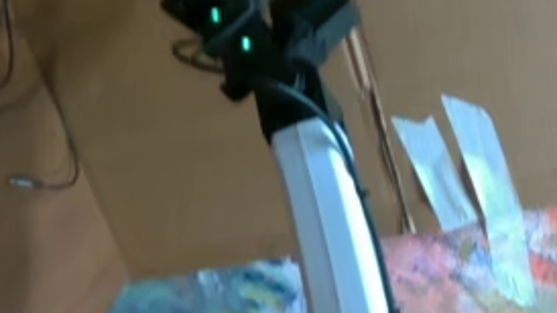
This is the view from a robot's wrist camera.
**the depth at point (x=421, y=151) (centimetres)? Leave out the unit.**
88.2

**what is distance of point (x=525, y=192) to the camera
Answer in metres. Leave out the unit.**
0.878

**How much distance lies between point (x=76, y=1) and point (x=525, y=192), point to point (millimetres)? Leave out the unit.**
653

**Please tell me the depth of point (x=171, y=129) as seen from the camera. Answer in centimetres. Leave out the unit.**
93.5

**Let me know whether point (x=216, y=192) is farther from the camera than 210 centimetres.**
No

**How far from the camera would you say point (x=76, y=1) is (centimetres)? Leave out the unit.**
88.5

